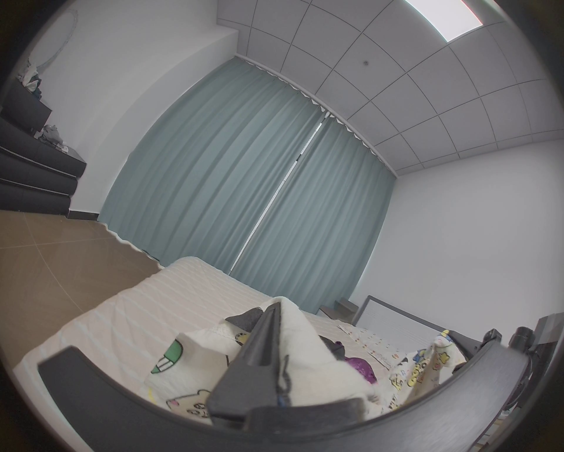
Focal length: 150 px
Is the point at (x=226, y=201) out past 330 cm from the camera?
no
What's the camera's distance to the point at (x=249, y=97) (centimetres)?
about 157.0 cm
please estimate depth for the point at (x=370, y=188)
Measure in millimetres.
about 2057 mm
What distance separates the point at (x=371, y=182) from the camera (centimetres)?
about 206.9 cm
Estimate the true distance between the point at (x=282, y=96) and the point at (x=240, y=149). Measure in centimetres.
about 105.0 cm
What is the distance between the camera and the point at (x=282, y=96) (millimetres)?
about 1692 mm
